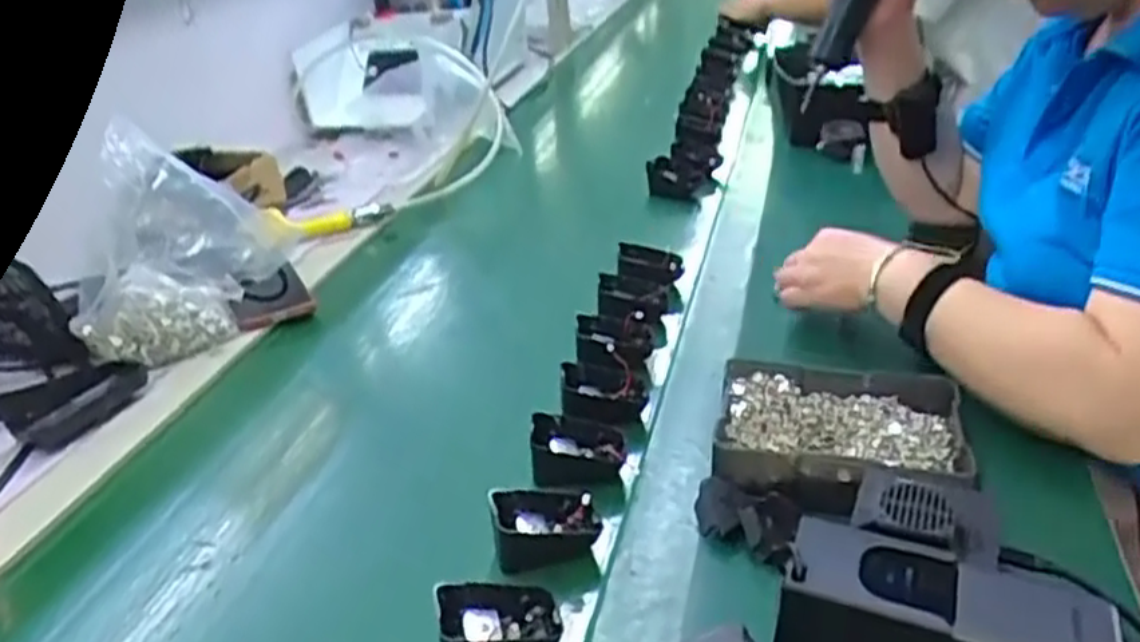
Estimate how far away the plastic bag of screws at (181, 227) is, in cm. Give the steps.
Edges: (102, 143), (284, 264)
Actual size ≈ 20.3 cm
Size in pixels = √((284 − 102)² + (264 − 143)²) = 219 px
Focal length ≈ 900 px
Depth = focal length × actual size ÷ size in pixels = 900 × 20.3 ÷ 219 = 83.4 cm
